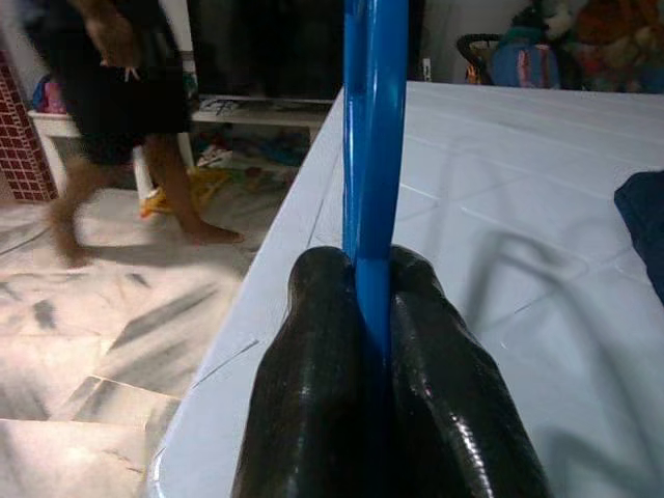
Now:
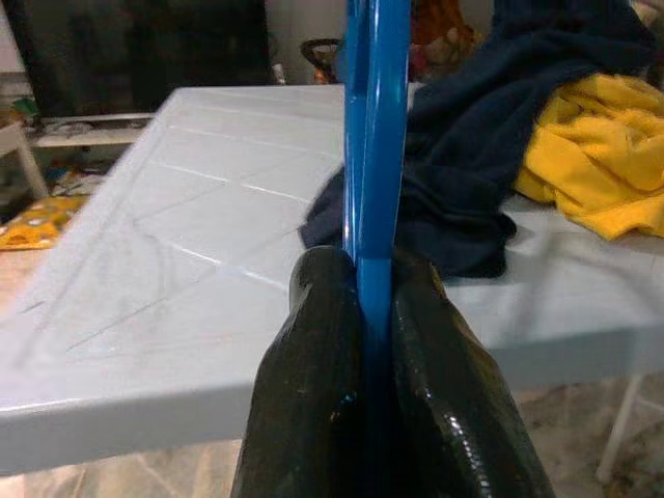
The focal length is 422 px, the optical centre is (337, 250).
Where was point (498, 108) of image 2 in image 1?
out of view
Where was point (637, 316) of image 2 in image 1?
out of view
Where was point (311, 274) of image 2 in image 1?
on the gripper
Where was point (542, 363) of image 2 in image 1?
out of view
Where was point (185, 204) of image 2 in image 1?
hidden
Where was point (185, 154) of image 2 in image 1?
hidden
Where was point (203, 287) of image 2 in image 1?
hidden
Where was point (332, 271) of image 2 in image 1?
on the gripper
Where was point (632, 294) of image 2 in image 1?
out of view
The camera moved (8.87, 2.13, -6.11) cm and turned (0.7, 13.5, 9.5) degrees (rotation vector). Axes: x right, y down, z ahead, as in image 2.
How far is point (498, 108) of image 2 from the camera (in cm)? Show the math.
Same point in image 1: out of view, so can't triangulate
Depth ~ 33.9 cm
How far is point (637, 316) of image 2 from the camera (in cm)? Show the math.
Same point in image 1: out of view, so can't triangulate
Depth ~ 24.4 cm
